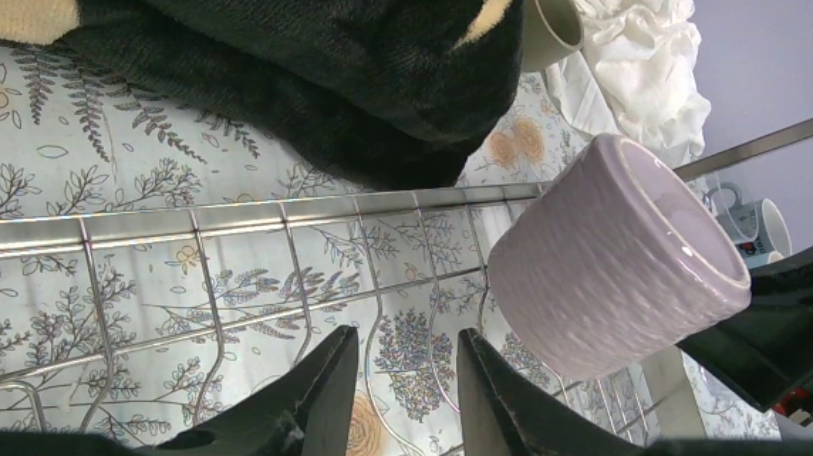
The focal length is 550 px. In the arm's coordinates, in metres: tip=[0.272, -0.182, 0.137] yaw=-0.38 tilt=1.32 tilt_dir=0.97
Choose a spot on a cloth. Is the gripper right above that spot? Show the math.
Cloth: at (361, 40)
Going straight down, the gripper lands at: (214, 396)
Gap right in the picture ≈ 0.003 m
Gap up in the picture ≈ 0.129 m
Picture right, in the arm's axes = (cos(yaw), sin(yaw)) = (cos(-0.38), sin(-0.38)) = (0.929, -0.371)
Picture up, in the arm's axes = (-sin(yaw), cos(yaw)) = (0.371, 0.929)
Move = gap right × picture right + gap up × picture up = 0.003 × (0.929, -0.371) + 0.129 × (0.371, 0.929) = (0.051, 0.119) m
Goal = tip + move = (0.272, -0.182) + (0.051, 0.119) = (0.323, -0.063) m
Length of the move = √(0.051² + 0.119²) = 0.129 m
Lined up (within 0.02 m)? 0.129 ≥ 0.02, so no
